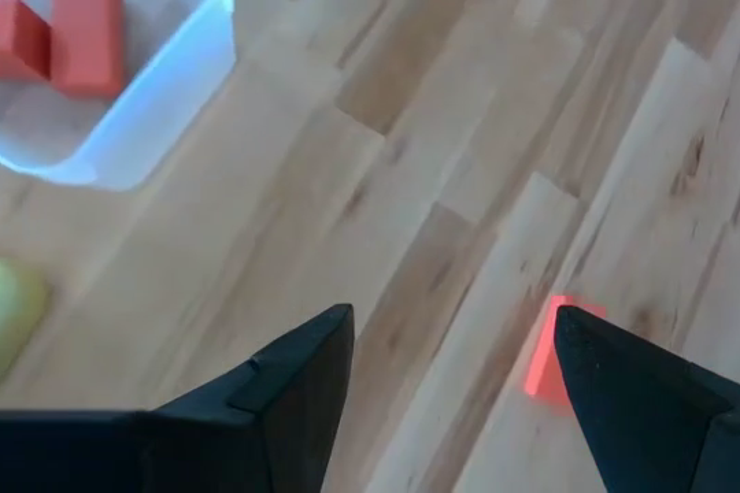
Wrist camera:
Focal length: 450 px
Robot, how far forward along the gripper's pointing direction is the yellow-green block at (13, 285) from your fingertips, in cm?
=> 8.0 centimeters
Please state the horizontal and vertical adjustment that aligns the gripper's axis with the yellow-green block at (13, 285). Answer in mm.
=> Left by 191 millimeters, then down by 25 millimeters
